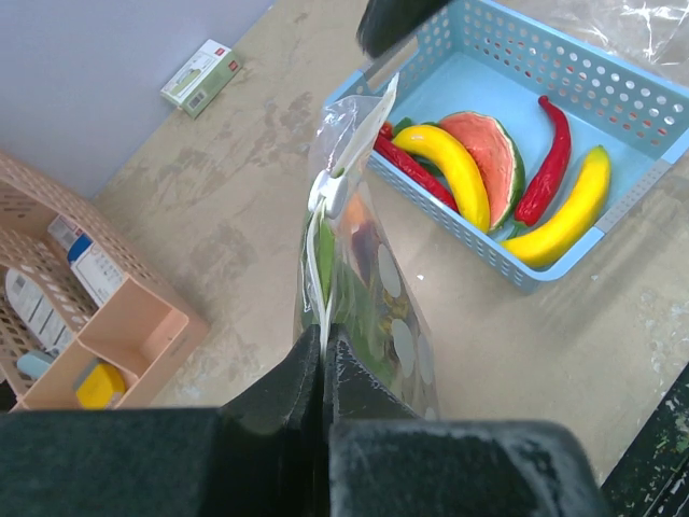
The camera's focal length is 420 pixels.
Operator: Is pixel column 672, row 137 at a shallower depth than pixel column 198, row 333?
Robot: Yes.
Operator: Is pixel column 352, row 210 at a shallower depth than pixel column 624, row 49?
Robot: Yes.
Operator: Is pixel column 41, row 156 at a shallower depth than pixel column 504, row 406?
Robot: No.
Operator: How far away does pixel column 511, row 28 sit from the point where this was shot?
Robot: 435 mm.
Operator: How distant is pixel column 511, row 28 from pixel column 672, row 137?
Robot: 189 mm.
